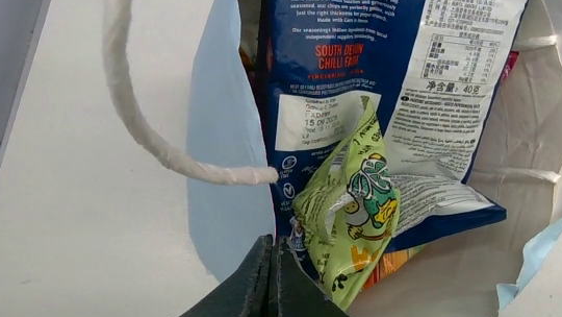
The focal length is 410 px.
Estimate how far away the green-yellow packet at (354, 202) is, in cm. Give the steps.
Real span ≈ 4.2 cm
Endpoints: (313, 175), (394, 229)
Apparent span = √((394 − 313)² + (229 − 175)²) = 97 px
Depth = focal length × real span ÷ apparent span = 410 × 4.2 ÷ 97 = 17.8 cm
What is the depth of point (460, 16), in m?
0.186
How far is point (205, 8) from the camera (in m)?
0.431
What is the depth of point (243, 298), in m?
0.088
